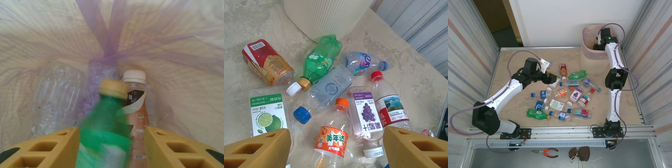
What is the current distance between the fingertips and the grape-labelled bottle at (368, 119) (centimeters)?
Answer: Approximately 22.8cm
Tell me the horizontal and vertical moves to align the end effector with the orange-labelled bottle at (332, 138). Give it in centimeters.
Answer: Left: 0.5cm and down: 12.1cm
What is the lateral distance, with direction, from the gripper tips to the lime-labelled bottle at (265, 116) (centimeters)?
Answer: Left: 12.1cm
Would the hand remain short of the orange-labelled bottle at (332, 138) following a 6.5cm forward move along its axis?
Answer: Yes
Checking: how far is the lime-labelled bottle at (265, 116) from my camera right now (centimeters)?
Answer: Approximately 23.5cm
